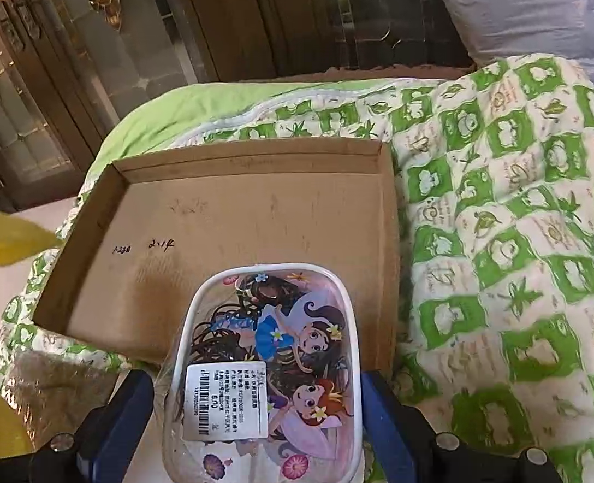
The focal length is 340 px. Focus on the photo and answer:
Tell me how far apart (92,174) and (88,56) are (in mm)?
828

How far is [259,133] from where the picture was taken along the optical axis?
1.223 ft

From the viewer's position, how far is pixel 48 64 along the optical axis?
0.901m

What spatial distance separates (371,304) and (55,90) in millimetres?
1408

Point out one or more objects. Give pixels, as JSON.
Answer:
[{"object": "clear cartoon-printed pouch", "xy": [269, 386]}]

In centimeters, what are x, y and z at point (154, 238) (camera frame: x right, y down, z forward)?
(-13.4, -0.5, 29.9)

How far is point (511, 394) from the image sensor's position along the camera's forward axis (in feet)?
0.398

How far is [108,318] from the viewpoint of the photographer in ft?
0.843

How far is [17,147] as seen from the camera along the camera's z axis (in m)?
1.179

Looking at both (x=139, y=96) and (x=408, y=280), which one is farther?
(x=139, y=96)

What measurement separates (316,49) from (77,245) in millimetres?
896

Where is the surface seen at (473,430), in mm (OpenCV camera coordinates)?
(88, 85, 126)

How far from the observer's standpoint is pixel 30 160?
4.081 ft

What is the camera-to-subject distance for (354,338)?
0.387 feet

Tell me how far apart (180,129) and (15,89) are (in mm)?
1279

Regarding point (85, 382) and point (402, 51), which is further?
point (402, 51)

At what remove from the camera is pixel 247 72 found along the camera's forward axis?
965 mm

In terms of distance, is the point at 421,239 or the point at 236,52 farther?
the point at 236,52
